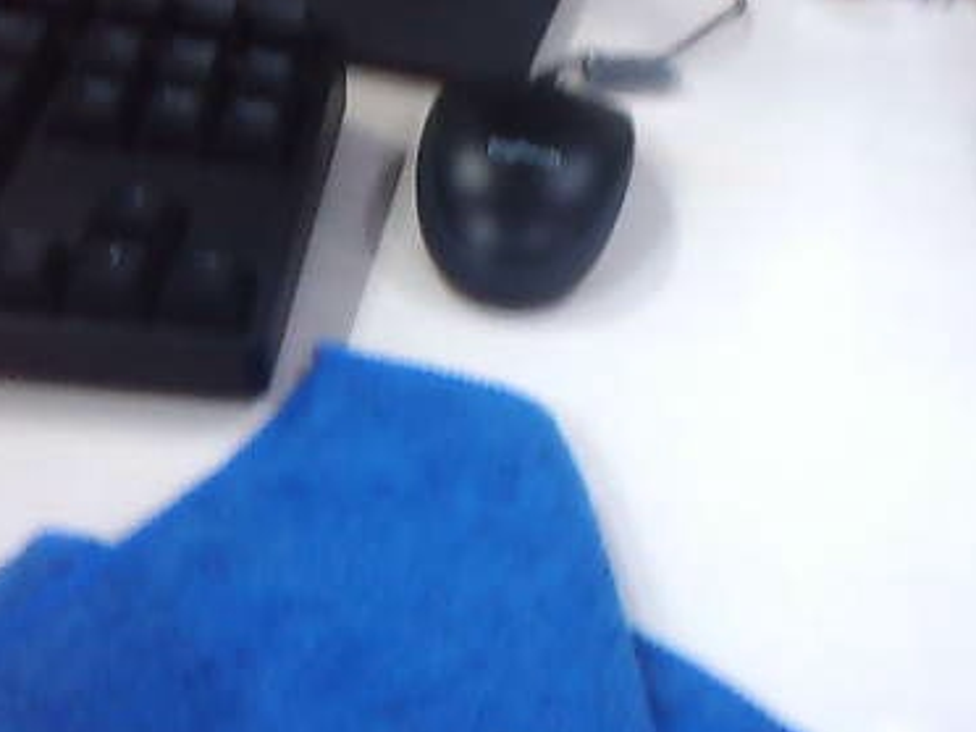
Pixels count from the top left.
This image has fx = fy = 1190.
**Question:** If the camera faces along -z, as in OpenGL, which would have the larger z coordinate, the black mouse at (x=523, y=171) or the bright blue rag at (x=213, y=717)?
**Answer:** the bright blue rag

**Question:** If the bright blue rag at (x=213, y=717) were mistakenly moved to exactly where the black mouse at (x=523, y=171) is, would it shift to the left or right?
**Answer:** right

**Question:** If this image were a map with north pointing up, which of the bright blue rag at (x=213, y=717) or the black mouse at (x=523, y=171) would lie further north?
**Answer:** the black mouse

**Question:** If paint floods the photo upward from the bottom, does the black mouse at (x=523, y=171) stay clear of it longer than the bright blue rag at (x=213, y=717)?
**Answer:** yes

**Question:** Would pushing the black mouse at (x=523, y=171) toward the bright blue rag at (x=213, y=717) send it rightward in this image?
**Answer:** no

